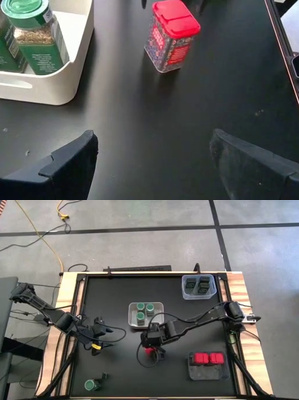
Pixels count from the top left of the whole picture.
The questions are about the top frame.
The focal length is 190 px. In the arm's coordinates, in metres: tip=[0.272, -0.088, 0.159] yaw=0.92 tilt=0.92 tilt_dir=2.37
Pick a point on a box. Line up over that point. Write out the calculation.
Box: at (172, 35)
Spot straight below the gripper: (127, 186)
Error right in the picture ~ 0.044 m
Error up in the picture ~ 0.164 m
Picture right, in the arm's axes = (cos(yaw), sin(yaw)) = (cos(0.92), sin(0.92)) = (0.606, 0.796)
Picture up, in the arm's axes = (-sin(yaw), cos(yaw)) = (-0.796, 0.606)
Move = error right * picture right + error up * picture up = 0.044 * (0.606, 0.796) + 0.164 * (-0.796, 0.606) = (-0.104, 0.134) m
Target = tip + move = (0.272, -0.088) + (-0.104, 0.134) = (0.168, 0.046) m
Length of the move = sqrt((-0.104)**2 + 0.134**2) = 0.170 m
Already lined up (within 0.02 m)? 0.170 >= 0.02, so no
